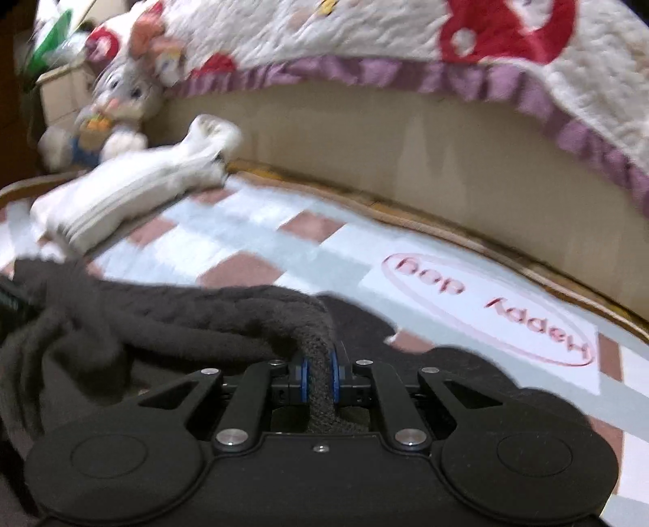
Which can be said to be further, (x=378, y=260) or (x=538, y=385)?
(x=378, y=260)

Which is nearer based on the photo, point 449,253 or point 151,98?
point 449,253

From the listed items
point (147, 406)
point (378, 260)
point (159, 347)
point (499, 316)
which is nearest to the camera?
point (147, 406)

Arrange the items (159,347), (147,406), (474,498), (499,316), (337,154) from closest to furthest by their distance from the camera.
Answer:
(474,498)
(147,406)
(159,347)
(499,316)
(337,154)

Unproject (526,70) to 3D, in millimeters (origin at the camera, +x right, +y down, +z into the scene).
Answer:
(245, -249, 210)

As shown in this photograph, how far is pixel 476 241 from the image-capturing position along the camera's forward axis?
14.58 inches

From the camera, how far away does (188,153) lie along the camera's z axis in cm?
44.5

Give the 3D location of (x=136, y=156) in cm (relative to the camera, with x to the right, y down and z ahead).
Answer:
(-34.1, -24.4, 45.6)

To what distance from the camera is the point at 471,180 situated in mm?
357

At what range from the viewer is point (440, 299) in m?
0.29

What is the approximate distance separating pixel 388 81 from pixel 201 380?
1.318 feet

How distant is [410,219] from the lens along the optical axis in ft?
1.38

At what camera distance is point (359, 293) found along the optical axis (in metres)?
0.30

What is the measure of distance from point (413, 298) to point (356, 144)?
0.27m

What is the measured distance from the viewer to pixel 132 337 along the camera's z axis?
168 mm

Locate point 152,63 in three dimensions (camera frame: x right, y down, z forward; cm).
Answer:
(-40.1, -54.5, 49.9)

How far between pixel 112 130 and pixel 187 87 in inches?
8.18

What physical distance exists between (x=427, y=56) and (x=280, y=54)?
0.780ft

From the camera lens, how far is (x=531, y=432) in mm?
49

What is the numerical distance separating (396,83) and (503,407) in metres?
0.40

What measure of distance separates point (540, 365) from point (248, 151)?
1.997 feet

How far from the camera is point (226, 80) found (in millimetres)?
477

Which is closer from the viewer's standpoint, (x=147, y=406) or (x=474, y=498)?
(x=474, y=498)
